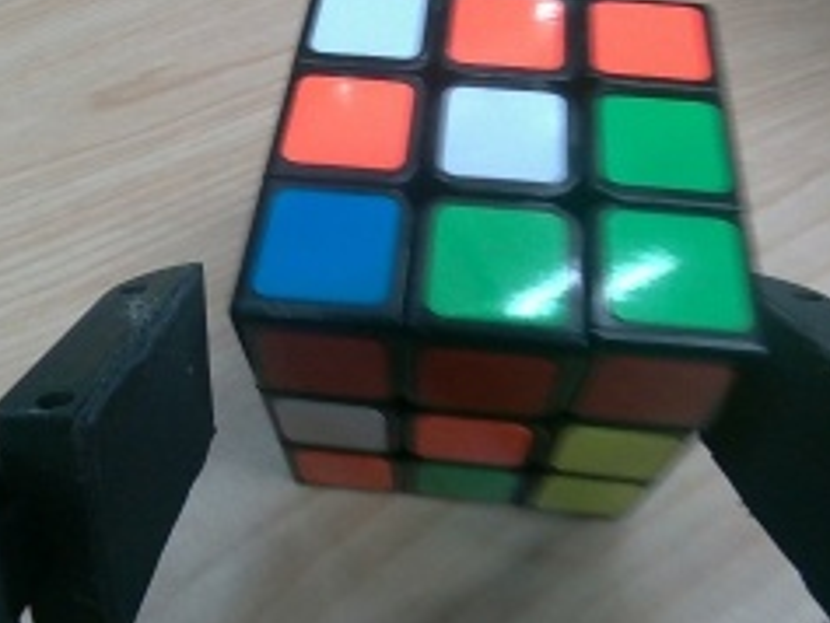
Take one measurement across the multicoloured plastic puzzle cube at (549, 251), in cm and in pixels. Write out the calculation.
Real size ≈ 5.3 cm
Edge pixels: (252, 229), (748, 267)
Size in the image = sqrt((748 - 252)^2 + (267 - 229)^2) = 497 px
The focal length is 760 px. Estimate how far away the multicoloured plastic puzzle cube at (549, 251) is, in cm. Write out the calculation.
Distance from the camera = focal length * real size / size in the image = 760 * 5.3 / 497 = 8.1 cm
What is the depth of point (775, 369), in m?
0.082
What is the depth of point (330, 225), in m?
0.084
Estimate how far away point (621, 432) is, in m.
0.092
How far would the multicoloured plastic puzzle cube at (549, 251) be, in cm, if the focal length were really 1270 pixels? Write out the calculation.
Distance from the camera = focal length * real size / size in the image = 1270 * 5.3 / 497 = 13.5 cm
